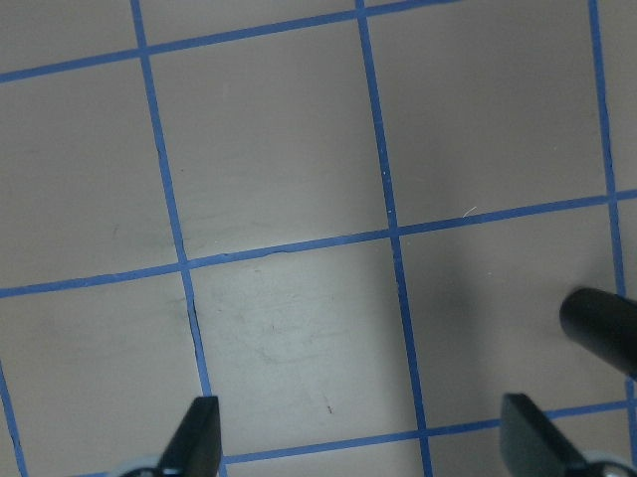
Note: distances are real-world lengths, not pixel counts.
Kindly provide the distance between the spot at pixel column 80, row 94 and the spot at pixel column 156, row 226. Around 0.167 m.
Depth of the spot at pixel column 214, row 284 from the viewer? Around 0.526 m.
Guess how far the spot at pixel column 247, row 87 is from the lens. Around 0.505 m.
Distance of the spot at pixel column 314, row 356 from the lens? Around 0.531 m.
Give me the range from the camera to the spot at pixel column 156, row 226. Around 0.522 m.
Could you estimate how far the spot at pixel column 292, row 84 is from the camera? Around 0.503 m.
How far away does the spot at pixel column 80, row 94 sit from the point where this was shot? Around 0.510 m.
